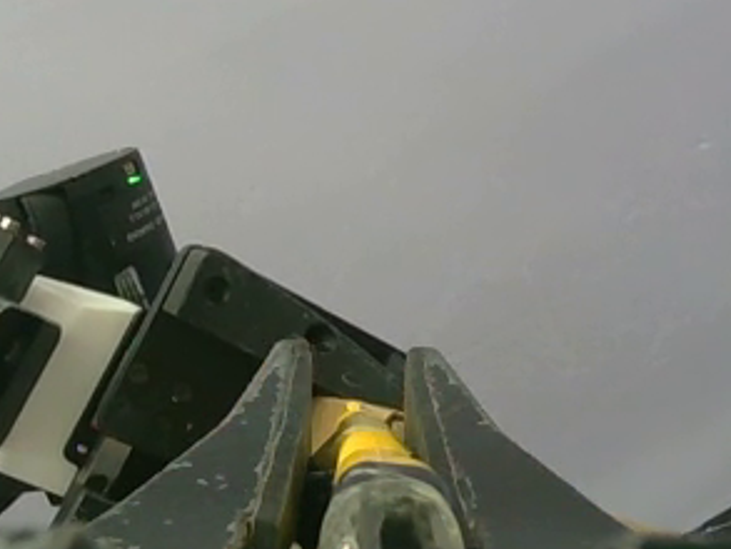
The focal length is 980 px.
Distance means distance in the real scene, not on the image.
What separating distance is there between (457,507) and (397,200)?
71.1 centimetres

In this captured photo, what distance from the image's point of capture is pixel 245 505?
0.286 ft

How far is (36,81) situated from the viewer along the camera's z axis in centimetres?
70.8

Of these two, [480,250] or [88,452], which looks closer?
[88,452]

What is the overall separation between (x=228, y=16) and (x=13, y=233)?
510 millimetres

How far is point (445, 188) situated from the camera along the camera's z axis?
0.802 meters

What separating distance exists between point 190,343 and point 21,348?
4.7 cm

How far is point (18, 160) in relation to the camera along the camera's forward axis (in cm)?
71.1

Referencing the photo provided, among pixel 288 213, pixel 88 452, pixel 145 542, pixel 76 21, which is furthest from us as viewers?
pixel 288 213

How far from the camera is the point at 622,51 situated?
0.830 metres

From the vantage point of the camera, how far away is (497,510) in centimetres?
8.5

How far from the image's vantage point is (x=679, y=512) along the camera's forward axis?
2.829ft

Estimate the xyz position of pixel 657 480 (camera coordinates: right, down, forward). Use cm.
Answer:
(26.4, 18.6, 88.8)

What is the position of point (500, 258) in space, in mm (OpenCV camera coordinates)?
(113, -14, 822)

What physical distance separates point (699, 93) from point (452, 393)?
0.806 metres

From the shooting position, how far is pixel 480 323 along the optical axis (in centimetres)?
82.4

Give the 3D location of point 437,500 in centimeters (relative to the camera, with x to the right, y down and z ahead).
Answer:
(0.6, 2.0, 8.6)

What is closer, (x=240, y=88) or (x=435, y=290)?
(x=240, y=88)

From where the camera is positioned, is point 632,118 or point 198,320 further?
point 632,118

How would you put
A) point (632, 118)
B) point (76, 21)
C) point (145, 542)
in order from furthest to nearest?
1. point (632, 118)
2. point (76, 21)
3. point (145, 542)

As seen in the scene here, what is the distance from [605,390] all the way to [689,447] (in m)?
0.107

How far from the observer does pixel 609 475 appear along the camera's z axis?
0.873m

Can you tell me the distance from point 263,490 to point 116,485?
206 mm
